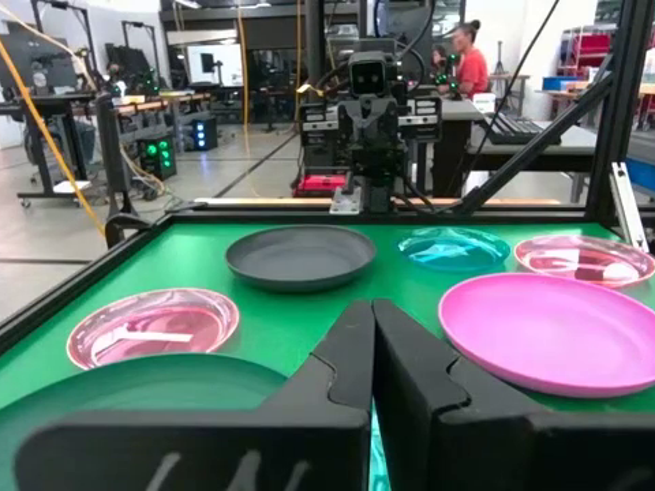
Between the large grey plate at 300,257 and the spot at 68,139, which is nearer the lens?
the large grey plate at 300,257
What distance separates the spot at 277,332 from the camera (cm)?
roughly 43.2 cm
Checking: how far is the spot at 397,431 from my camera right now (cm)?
roughly 7.9 cm
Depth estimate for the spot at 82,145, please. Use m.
roughly 4.583 m
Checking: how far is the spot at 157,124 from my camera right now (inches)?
roughly 213.0 in
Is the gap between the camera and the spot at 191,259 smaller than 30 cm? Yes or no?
no
